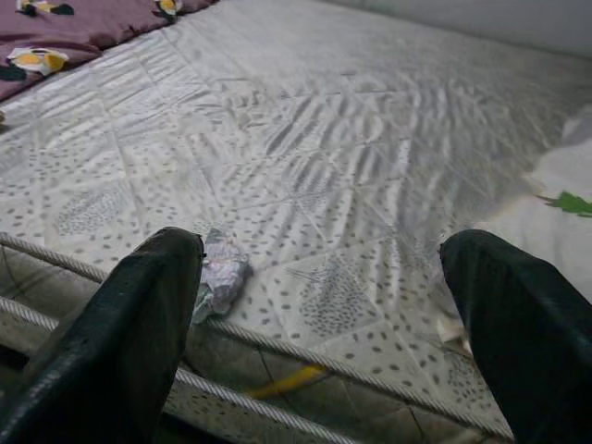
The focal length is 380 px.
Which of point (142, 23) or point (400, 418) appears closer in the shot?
point (400, 418)

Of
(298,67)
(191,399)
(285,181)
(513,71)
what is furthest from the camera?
(513,71)

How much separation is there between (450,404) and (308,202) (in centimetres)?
27.9

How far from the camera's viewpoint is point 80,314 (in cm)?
6.0

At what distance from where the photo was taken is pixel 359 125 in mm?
686

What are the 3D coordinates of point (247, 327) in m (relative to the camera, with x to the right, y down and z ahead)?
(-0.046, 0.103, 0.357)

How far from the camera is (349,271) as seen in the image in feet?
1.386

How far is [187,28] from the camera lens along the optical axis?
954 mm

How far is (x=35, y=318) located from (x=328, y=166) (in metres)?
0.411

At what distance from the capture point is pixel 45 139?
1.773 ft

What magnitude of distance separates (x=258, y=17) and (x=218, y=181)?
31.03 inches

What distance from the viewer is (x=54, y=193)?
1.505ft

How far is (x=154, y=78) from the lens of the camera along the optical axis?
72.6 centimetres

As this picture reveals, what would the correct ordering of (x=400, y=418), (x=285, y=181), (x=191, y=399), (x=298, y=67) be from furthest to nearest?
(x=298, y=67) > (x=285, y=181) > (x=191, y=399) > (x=400, y=418)

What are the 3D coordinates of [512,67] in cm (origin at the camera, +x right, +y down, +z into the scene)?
(60.0, -42.1, 104.8)

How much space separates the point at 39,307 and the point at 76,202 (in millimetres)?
126

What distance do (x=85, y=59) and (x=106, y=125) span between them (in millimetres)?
259

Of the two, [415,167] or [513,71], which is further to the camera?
[513,71]

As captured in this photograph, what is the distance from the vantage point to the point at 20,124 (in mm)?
562

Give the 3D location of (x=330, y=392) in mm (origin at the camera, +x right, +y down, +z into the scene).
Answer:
(31, 156, 339)

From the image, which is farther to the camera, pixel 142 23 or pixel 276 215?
pixel 142 23

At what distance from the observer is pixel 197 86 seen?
721 millimetres

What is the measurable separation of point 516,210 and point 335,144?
0.329 metres
